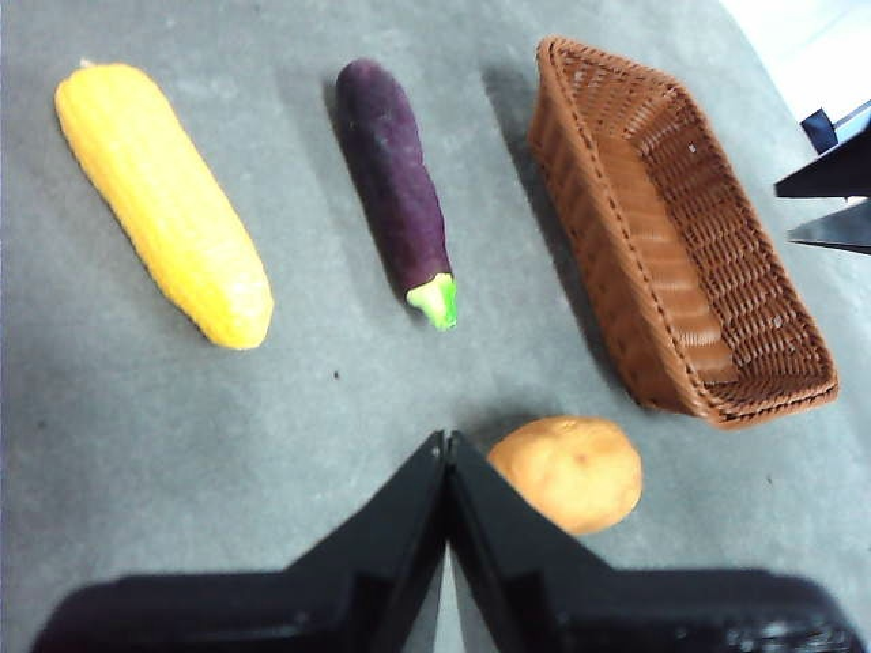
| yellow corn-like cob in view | yes |
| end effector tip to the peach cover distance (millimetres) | not in this picture |
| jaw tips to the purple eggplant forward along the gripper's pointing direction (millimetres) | 220 |
